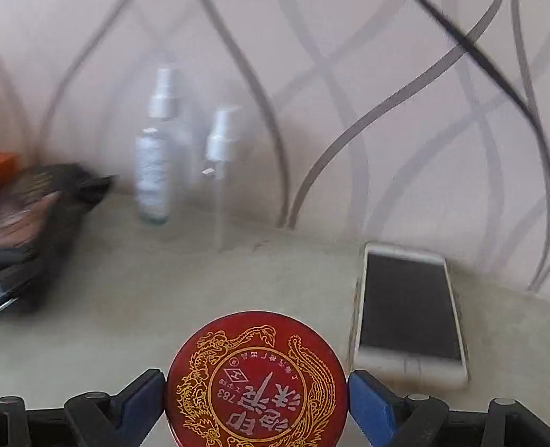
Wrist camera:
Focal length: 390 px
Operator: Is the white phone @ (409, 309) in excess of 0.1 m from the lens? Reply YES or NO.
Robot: YES.
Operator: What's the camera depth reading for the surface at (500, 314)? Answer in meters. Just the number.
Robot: 0.285
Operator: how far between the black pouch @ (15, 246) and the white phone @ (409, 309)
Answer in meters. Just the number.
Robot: 0.258
